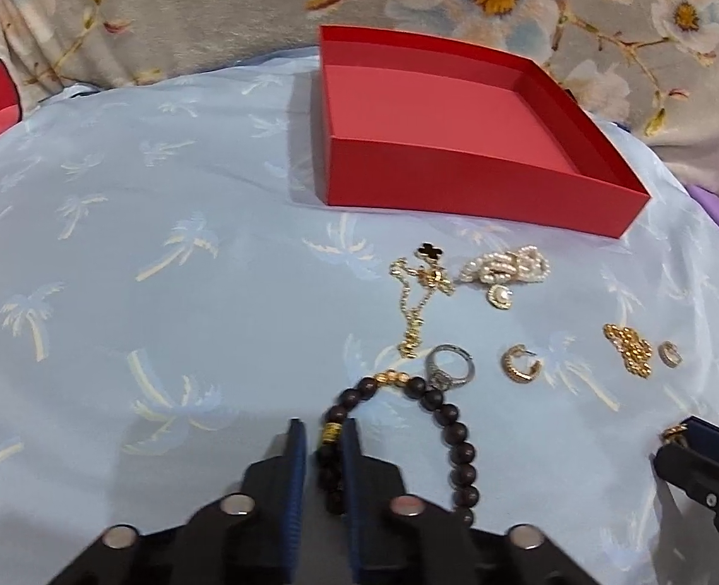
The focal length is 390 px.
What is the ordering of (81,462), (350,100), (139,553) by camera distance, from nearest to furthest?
(139,553) < (81,462) < (350,100)

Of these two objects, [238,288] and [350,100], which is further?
[350,100]

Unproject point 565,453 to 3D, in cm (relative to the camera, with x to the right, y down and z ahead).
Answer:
(8.5, 6.2, 13.1)

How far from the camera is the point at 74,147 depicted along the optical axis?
0.259 m

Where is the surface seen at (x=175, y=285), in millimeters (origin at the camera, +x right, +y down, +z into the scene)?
(-85, -5, 166)

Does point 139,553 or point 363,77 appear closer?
point 139,553

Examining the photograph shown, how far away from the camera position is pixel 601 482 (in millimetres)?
122

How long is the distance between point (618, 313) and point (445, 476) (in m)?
0.161

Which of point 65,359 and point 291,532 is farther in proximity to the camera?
point 65,359

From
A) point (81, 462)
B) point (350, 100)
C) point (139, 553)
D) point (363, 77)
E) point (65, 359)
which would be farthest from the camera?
point (363, 77)

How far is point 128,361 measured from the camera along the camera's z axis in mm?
134

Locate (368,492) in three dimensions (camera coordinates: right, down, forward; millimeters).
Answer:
(3, 47, 83)

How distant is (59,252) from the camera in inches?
6.84

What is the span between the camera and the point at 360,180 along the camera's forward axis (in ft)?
0.703

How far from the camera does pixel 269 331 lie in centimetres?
15.5

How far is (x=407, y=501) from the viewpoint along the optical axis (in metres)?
0.076

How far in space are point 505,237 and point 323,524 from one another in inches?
7.65

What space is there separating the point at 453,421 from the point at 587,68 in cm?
55.1

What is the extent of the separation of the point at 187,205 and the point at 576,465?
242 millimetres

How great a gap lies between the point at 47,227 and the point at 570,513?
0.317 m

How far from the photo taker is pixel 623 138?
38.3cm

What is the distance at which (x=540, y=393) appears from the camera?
15.1 centimetres

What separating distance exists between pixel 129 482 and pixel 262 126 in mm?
281
